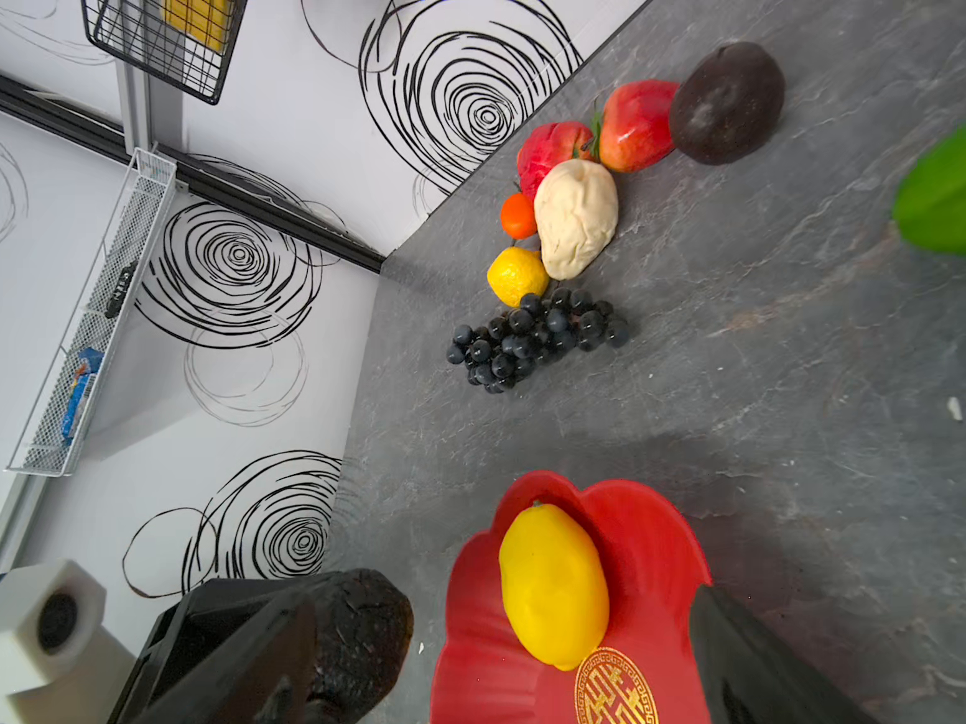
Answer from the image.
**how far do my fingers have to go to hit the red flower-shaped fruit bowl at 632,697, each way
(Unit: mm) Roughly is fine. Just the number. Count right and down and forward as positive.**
(74, 176, 75)

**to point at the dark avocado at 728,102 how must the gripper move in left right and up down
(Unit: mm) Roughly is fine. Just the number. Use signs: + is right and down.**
(128, -110)

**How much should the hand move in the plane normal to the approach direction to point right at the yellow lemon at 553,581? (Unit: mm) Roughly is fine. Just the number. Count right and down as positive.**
(27, 111)

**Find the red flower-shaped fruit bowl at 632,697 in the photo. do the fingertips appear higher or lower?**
higher

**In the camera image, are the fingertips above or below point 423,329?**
below

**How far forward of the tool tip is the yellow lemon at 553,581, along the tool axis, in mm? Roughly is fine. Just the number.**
95

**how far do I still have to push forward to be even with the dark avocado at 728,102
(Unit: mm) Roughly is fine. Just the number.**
217

